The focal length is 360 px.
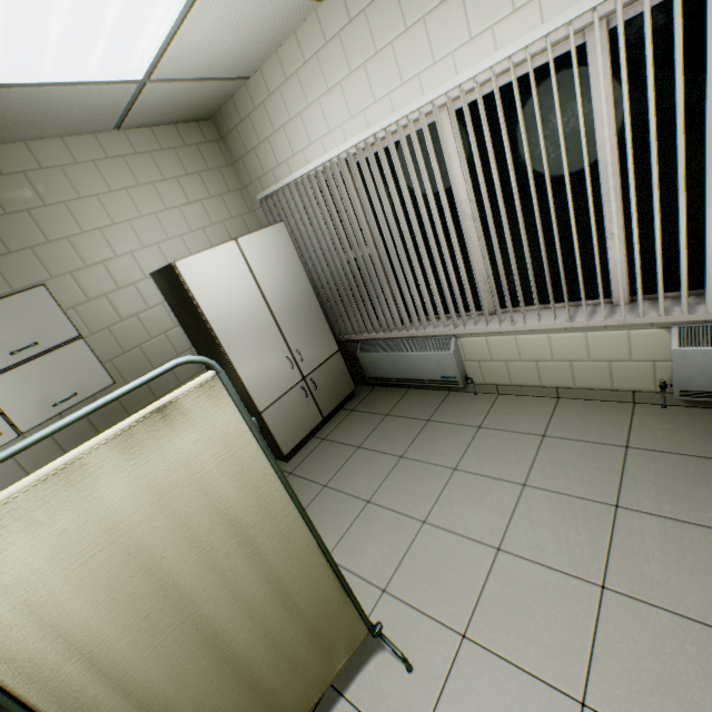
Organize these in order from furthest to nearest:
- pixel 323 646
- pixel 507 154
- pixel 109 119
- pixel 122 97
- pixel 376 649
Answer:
pixel 109 119 > pixel 122 97 > pixel 507 154 > pixel 376 649 > pixel 323 646

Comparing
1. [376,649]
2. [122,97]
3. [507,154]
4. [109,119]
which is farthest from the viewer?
[109,119]

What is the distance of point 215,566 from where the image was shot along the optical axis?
1265 mm

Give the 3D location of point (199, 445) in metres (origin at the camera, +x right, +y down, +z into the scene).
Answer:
(-0.52, 0.30, 1.19)

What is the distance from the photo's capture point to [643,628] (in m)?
1.53

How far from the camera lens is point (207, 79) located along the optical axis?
114 inches

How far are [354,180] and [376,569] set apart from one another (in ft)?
10.1

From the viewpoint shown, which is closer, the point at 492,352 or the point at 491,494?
the point at 491,494

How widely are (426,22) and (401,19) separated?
0.61 ft

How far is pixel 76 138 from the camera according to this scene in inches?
114

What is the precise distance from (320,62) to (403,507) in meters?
3.40

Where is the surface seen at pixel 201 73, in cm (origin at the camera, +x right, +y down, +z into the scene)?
(-119, -218, 275)

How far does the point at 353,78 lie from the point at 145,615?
3.33 metres

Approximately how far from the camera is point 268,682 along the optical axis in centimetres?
141

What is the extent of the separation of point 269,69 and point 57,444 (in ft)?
11.6

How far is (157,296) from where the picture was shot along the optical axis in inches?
131

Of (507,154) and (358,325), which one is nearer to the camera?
(507,154)

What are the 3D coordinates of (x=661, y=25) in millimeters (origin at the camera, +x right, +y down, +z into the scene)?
(1538, -1667, 1793)

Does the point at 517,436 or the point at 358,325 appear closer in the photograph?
the point at 517,436

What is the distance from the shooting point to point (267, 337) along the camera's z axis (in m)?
3.40

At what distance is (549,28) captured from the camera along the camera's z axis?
1.82 metres

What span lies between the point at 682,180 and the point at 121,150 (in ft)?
13.3

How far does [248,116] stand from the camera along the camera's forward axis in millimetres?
3408
